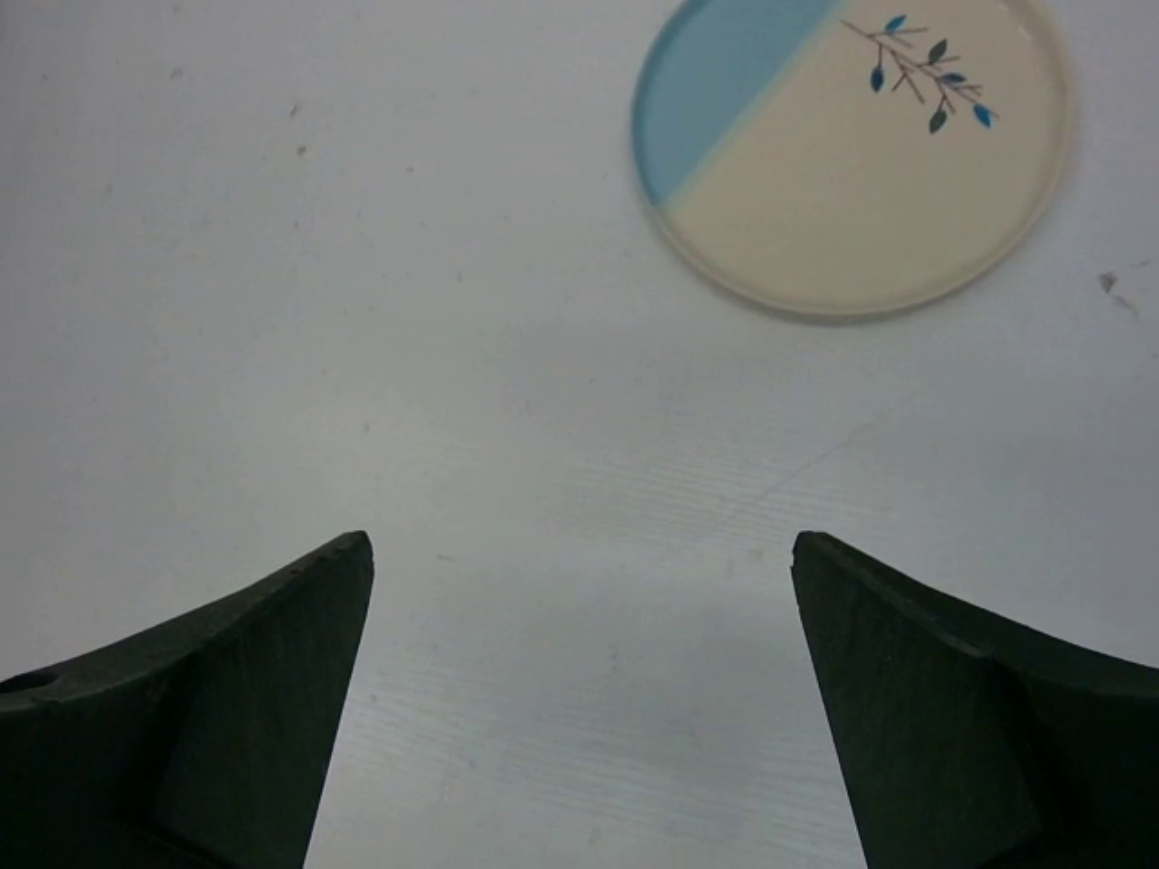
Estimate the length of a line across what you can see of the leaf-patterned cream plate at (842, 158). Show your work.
Real span ≈ 20.3 cm
Edge pixels: (634, 157), (1065, 157)
Span in pixels = 1065 - 634 = 431 px
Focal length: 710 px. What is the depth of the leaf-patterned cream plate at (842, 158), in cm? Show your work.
Depth = focal length · real span / span in pixels = 710 · 20.3 / 431 = 33.4 cm
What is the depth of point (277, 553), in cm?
37.1
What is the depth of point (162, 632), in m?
0.093
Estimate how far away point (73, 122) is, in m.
0.446
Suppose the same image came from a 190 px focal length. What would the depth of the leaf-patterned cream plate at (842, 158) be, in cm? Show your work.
Depth = focal length · real span / span in pixels = 190 · 20.3 / 431 = 8.9 cm
